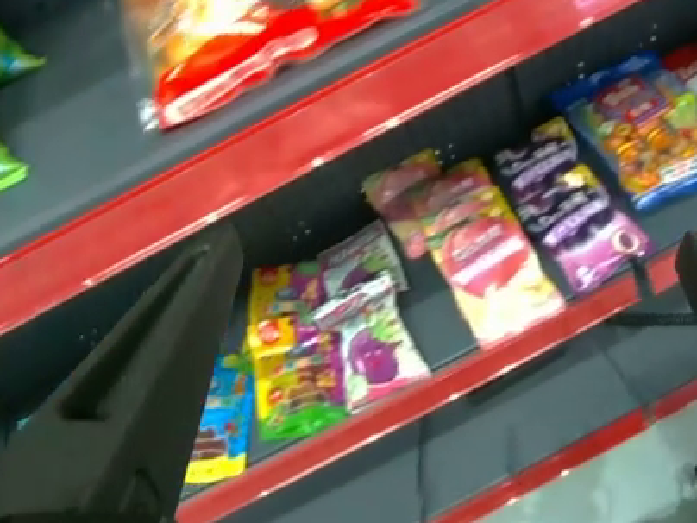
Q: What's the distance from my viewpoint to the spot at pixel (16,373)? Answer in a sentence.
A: The spot at pixel (16,373) sits about 867 millimeters away.
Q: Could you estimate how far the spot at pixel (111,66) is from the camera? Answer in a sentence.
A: I'd say 466 millimeters.
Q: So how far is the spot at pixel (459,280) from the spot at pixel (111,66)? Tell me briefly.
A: About 426 millimeters.
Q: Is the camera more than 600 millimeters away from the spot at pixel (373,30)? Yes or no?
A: no
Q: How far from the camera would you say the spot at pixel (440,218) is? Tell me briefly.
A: Roughly 746 millimeters from the viewpoint.
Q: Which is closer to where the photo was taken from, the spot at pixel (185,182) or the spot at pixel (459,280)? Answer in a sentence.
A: The spot at pixel (185,182) is the nearer one.
